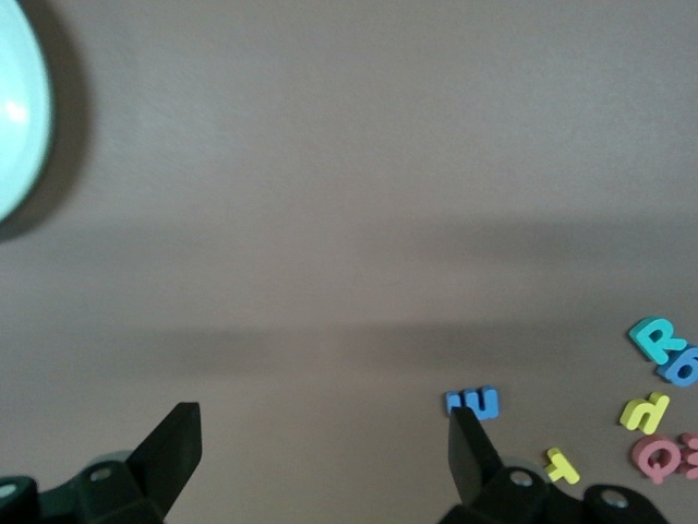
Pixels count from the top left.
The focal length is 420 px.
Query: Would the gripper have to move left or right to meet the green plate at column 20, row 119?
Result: Left, no doubt.
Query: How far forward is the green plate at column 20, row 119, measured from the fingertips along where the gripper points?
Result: About 119 millimetres, forward only.
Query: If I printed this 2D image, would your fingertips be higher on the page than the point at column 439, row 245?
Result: No.
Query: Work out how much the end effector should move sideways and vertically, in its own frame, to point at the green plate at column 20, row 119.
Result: It's 204 millimetres left and 147 millimetres up in the gripper's frame.
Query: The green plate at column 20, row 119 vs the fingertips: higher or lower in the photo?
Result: In the photo, the green plate at column 20, row 119 appears higher than the fingertips.
